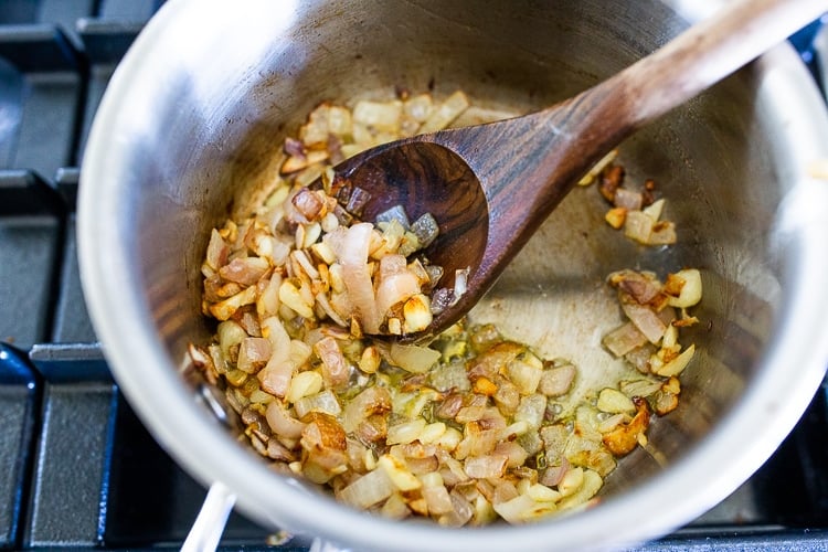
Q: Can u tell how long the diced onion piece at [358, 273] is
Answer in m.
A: Roughly 0.031 m at its longest.
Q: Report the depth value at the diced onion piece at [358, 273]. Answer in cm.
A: Its depth is about 35.4 cm.
